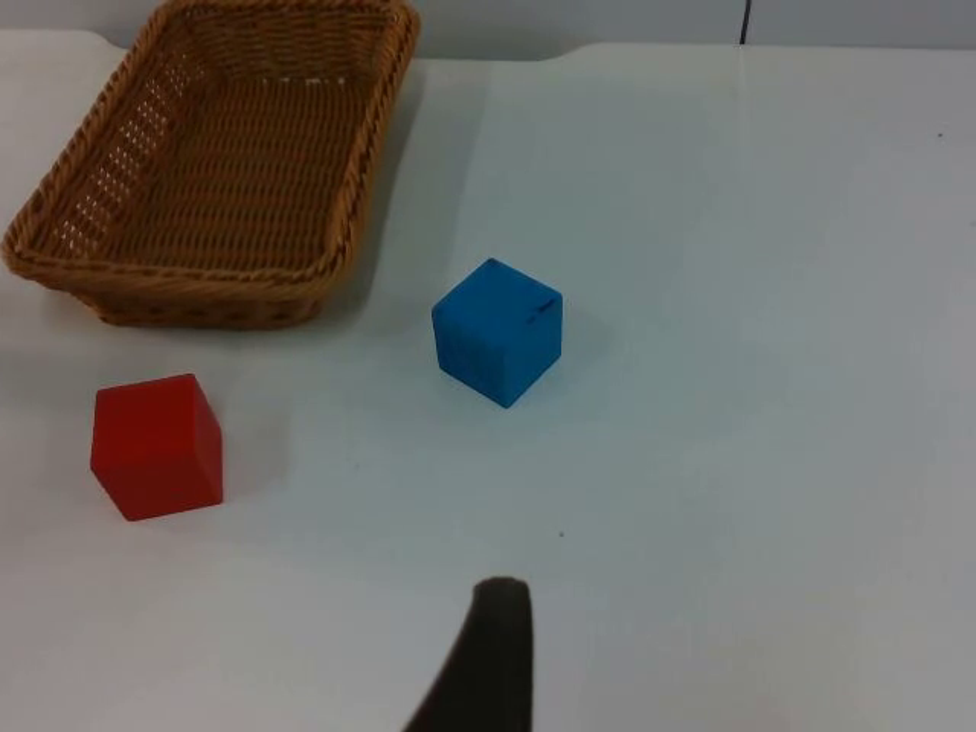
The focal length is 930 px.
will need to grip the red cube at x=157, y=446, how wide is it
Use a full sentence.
The width of the red cube at x=157, y=446 is 6.8 cm.
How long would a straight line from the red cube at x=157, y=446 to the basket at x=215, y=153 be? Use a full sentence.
The 3D distance between the red cube at x=157, y=446 and the basket at x=215, y=153 comes to 28.6 cm.
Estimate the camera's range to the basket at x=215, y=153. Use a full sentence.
The basket at x=215, y=153 sits 64.2 cm from the camera.
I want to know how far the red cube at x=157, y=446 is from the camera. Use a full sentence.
Looking through the camera, the red cube at x=157, y=446 is about 43.0 cm away.
